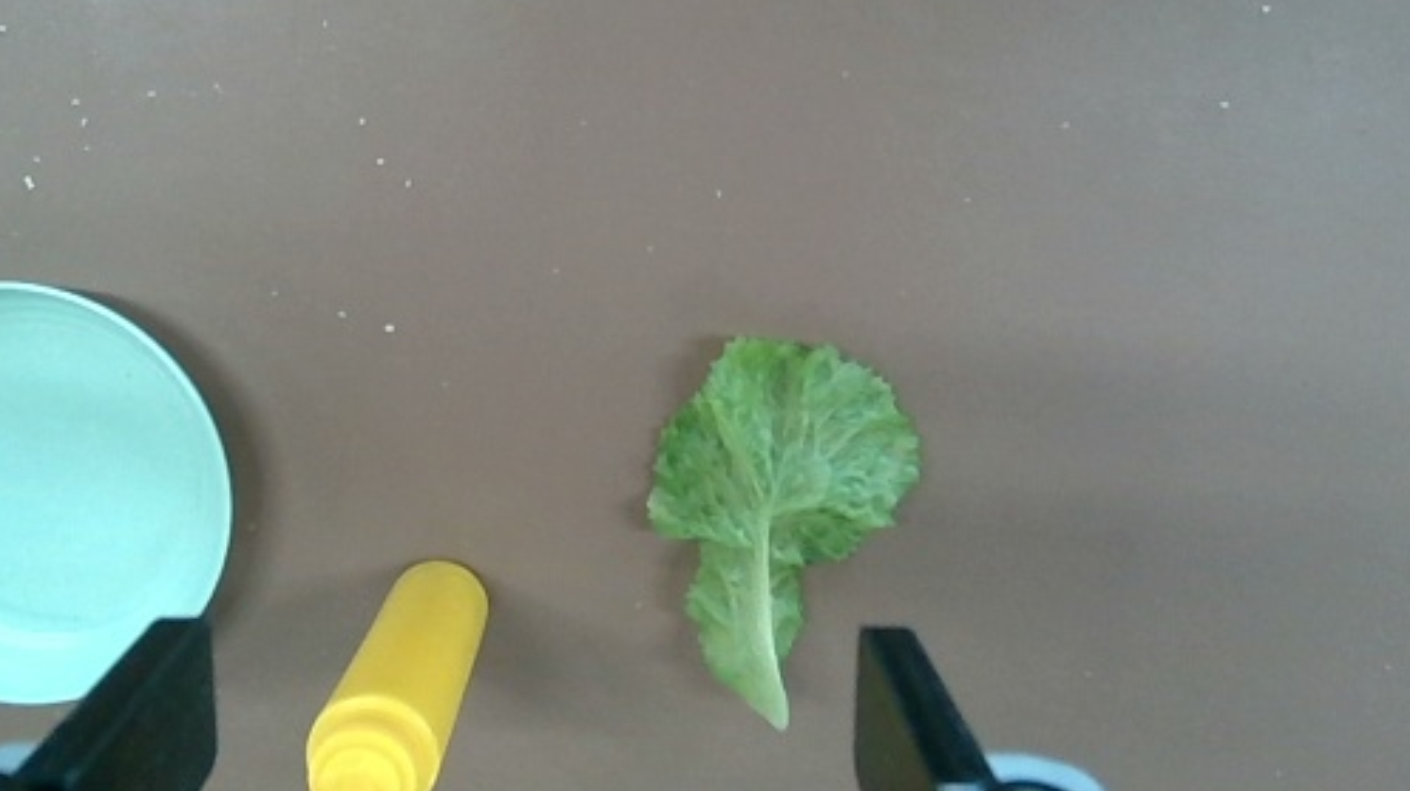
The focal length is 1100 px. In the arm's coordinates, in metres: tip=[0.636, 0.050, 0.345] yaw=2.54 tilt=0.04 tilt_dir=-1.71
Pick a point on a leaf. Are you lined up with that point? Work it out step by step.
Leaf: at (790, 457)
Spot straight below the gripper: (600, 321)
Offset right in the image ≈ 0.085 m
Offset up in the image ≈ -0.060 m
Image right, in the arm's axes = (cos(yaw), sin(yaw)) = (cos(2.54), sin(2.54)) = (-0.824, 0.566)
Image up, in the arm's axes = (-sin(yaw), cos(yaw)) = (-0.566, -0.824)
Move = offset right × image right + offset up × image up = 0.085 × (-0.824, 0.566) + (-0.060) × (-0.566, -0.824) = (-0.036, 0.098) m
Target = tip + move = (0.636, 0.050) + (-0.036, 0.098) = (0.600, 0.148) m
Length of the move = √((-0.036)² + 0.098²) = 0.104 m
Lined up (within 0.02 m)? 0.104 ≥ 0.02, so no
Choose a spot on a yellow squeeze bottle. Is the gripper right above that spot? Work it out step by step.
Yellow squeeze bottle: at (378, 735)
Spot straight below the gripper: (600, 321)
Offset right in the image ≈ -0.074 m
Offset up in the image ≈ -0.121 m
Image right, in the arm's axes = (cos(yaw), sin(yaw)) = (cos(2.54), sin(2.54)) = (-0.824, 0.566)
Image up, in the arm's axes = (-sin(yaw), cos(yaw)) = (-0.566, -0.824)
Move = offset right × image right + offset up × image up = -0.074 × (-0.824, 0.566) + (-0.121) × (-0.566, -0.824) = (0.129, 0.058) m
Target = tip + move = (0.636, 0.050) + (0.129, 0.058) = (0.765, 0.108) m
Length of the move = √(0.129² + 0.058²) = 0.141 m
Lined up (within 0.02 m)? 0.141 ≥ 0.02, so no
